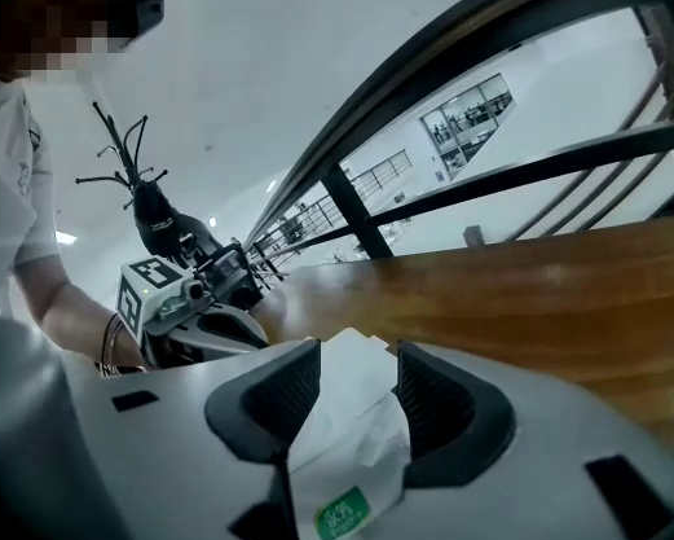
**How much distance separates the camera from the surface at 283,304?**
52 centimetres.

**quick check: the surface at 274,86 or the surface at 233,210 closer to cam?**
The surface at 274,86.

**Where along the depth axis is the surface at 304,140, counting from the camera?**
423 centimetres.

